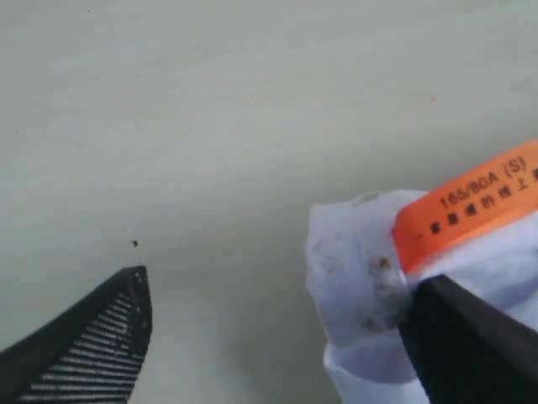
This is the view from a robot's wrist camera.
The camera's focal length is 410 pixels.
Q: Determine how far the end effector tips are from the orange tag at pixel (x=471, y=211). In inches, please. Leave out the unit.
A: 2.3
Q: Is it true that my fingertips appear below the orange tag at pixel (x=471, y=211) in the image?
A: yes
